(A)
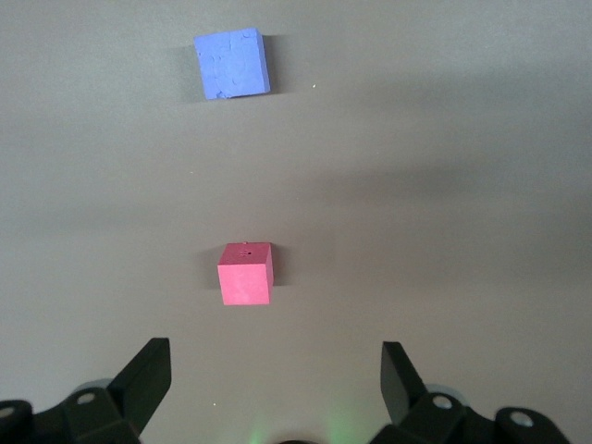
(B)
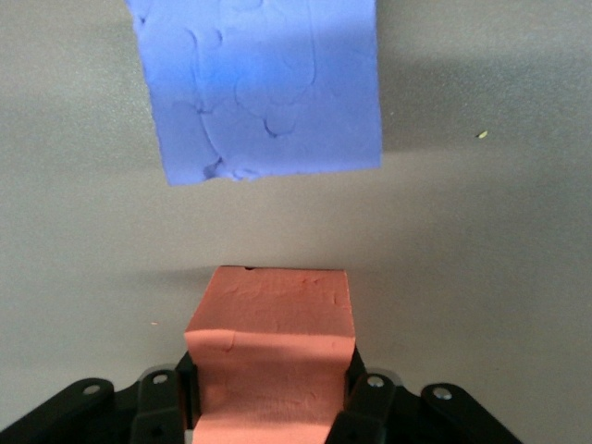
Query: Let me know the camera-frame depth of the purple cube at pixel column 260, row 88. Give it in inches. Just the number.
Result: 3.6
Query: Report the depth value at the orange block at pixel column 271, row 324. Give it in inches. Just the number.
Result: 5.1
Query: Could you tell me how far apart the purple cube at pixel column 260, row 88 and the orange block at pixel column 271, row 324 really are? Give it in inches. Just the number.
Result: 3.2
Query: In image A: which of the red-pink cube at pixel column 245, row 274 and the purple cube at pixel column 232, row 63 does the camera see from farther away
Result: red-pink cube
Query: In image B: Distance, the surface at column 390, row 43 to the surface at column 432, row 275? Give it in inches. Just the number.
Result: 4.1
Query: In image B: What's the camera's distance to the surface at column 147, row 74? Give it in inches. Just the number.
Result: 3.6
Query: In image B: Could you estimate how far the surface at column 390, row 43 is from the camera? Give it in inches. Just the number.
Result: 5.5
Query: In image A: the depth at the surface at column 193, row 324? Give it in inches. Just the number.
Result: 21.4
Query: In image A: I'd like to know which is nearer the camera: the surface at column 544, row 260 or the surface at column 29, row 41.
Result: surface at column 29, row 41
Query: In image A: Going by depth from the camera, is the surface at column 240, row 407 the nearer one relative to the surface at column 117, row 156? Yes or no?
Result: no
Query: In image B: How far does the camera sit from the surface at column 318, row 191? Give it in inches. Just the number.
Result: 6.3
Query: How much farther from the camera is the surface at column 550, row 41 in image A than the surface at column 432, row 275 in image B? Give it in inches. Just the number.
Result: 8.5
